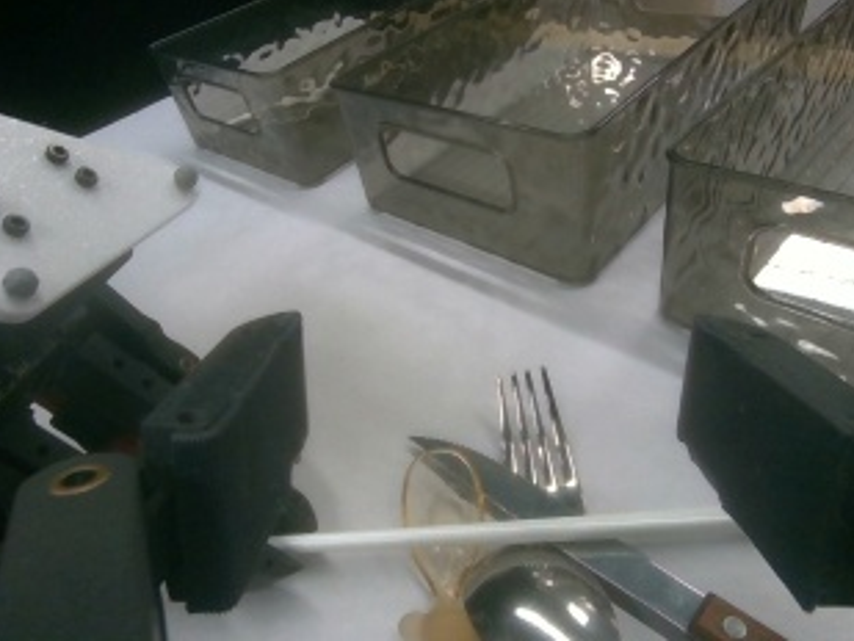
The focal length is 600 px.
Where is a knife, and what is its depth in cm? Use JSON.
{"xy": [686, 614], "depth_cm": 16.2}
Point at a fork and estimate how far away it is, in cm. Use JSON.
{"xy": [540, 454], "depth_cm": 21.4}
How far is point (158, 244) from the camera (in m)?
0.370
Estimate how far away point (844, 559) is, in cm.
6.9
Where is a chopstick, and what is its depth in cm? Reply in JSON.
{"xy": [697, 523], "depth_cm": 18.4}
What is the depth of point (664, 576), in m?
0.172
